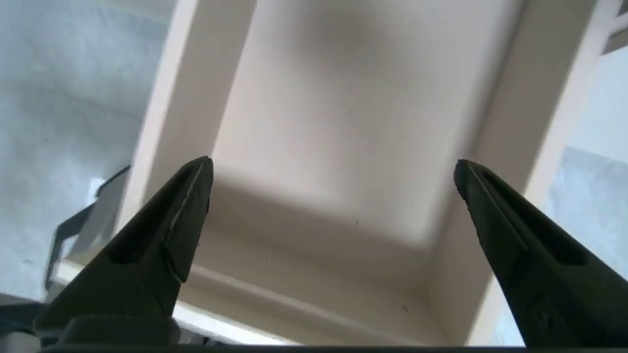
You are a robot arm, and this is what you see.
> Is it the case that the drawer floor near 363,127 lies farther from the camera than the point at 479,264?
yep
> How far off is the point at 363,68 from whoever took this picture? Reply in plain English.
In this image, the depth of the point at 363,68 is roughly 40.4cm.
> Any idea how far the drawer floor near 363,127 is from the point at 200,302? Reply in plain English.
The real-world distance between the drawer floor near 363,127 and the point at 200,302 is approximately 27.0cm.
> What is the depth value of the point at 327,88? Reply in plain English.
The point at 327,88 is at a depth of 41.0cm.
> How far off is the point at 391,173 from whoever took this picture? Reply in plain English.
The distance between the lens and the point at 391,173 is 40.8cm.
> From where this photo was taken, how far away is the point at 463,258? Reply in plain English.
Along the camera's viewing axis, the point at 463,258 is 34.0cm out.
